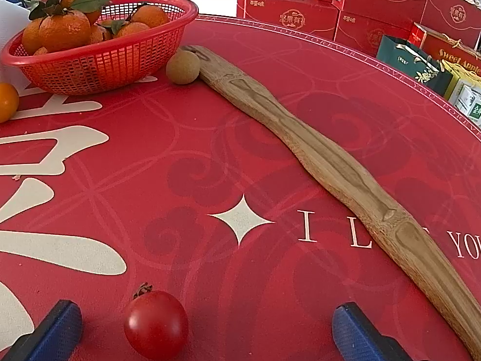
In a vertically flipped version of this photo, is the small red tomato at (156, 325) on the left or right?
Left.
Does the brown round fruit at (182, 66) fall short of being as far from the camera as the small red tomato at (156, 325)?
No.
